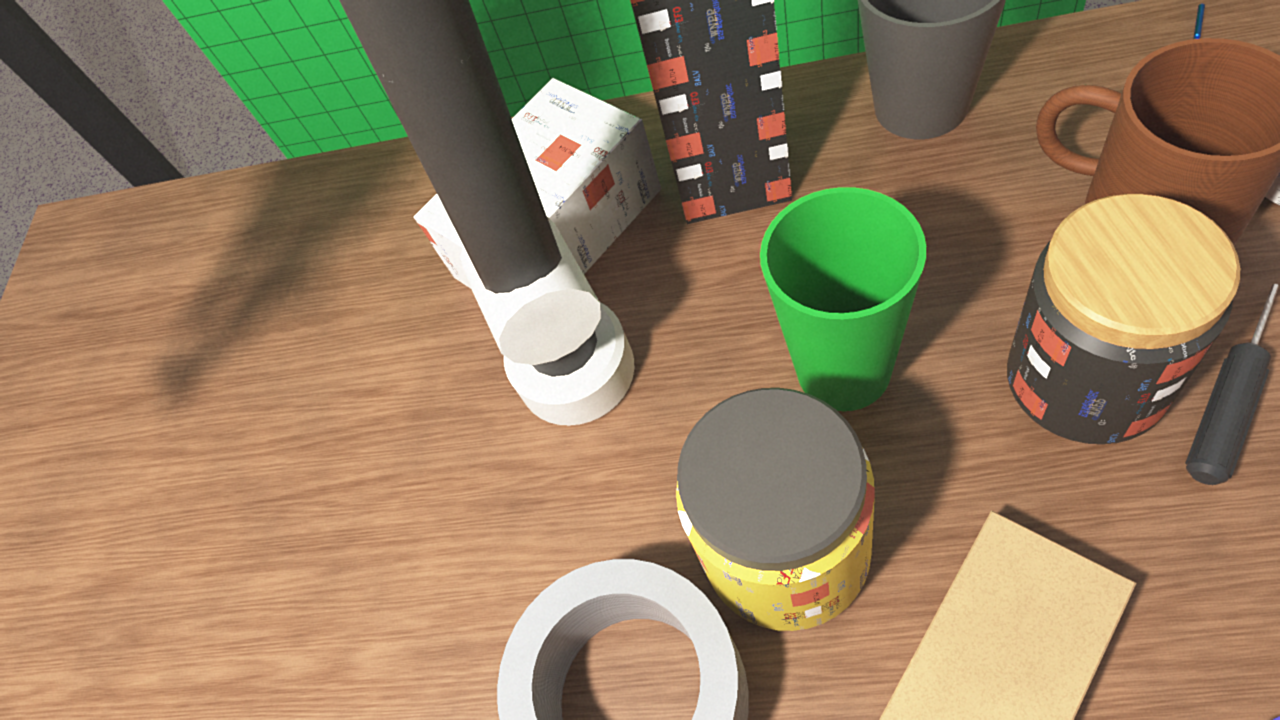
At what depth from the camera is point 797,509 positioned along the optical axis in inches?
13.83

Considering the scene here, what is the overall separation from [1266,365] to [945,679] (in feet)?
0.736

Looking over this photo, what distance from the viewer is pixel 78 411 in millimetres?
595

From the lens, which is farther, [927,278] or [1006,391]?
[927,278]

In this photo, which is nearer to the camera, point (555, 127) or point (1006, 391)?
point (1006, 391)

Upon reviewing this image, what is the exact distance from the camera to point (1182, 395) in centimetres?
44.9

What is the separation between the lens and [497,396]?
533 millimetres

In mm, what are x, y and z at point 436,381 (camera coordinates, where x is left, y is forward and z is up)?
(125, 547, -13)

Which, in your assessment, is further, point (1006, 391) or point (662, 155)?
point (662, 155)

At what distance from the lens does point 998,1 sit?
47.3 cm

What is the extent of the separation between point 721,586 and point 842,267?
174mm

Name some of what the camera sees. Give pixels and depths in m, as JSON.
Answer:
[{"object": "cup", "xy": [843, 274], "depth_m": 0.463}, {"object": "jar", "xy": [1120, 316], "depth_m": 0.361}]

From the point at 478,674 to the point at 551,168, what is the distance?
0.284 meters

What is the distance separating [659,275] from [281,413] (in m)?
0.252

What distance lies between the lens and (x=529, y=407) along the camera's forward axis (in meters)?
0.511

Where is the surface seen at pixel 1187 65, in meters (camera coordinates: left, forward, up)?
(-0.282, 0.459, 0.152)

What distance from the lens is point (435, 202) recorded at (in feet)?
1.745

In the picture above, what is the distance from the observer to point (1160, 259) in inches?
14.58
